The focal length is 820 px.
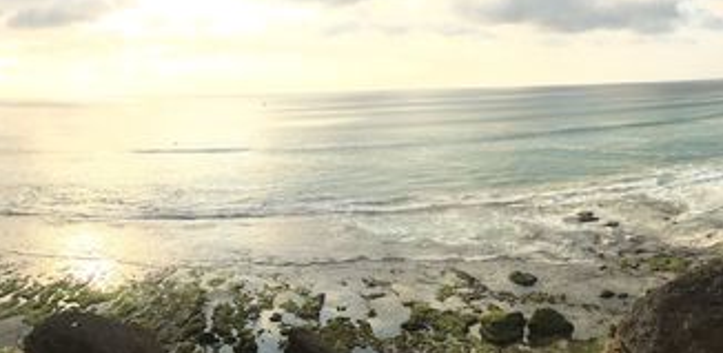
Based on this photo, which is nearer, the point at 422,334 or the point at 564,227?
the point at 422,334

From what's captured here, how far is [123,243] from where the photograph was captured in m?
48.4

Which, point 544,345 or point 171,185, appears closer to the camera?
point 544,345

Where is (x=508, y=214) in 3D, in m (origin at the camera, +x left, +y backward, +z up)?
(-9.56, -52.85, -2.43)

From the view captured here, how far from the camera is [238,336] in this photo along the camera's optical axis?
98.6 ft

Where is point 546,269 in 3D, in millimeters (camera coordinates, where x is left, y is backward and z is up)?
(-8640, -38124, -4329)

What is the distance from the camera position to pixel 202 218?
56865mm

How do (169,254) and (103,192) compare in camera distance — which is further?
(103,192)

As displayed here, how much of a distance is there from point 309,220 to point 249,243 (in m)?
7.50

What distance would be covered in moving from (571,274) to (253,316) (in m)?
14.4

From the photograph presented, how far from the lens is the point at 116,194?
71448mm

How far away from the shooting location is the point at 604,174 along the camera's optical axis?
229ft

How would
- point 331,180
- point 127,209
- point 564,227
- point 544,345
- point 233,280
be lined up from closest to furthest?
point 544,345
point 233,280
point 564,227
point 127,209
point 331,180

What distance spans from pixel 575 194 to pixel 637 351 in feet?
126

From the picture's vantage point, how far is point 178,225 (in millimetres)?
54461

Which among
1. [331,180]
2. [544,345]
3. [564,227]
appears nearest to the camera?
[544,345]

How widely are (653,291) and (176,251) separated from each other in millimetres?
28779

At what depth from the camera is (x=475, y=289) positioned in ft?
116

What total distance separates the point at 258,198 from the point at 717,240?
35.4 metres

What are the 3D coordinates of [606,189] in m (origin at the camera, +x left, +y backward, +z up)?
(-18.43, -60.89, -1.01)

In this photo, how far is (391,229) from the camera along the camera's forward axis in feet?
163

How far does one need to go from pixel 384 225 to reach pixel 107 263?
54.8 feet

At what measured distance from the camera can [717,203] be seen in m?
53.2
